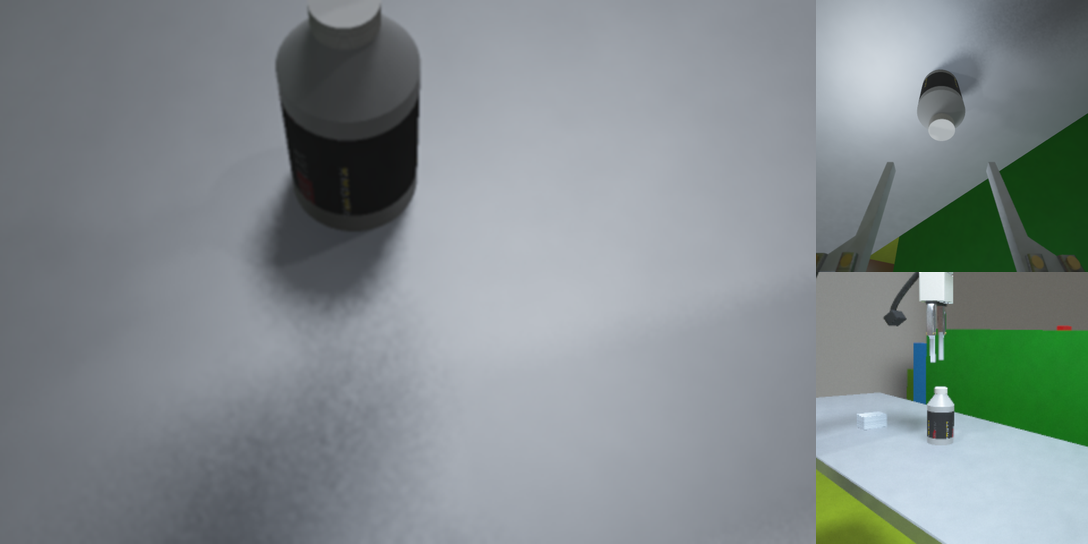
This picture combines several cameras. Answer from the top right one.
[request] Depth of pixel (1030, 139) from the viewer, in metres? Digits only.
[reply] 0.368
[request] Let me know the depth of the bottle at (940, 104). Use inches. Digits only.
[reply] 7.2
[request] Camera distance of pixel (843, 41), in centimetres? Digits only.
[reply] 22.3
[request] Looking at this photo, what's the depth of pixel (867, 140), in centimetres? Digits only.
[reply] 33.6
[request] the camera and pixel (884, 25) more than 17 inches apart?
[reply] No
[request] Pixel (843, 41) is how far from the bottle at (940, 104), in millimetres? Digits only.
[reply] 187
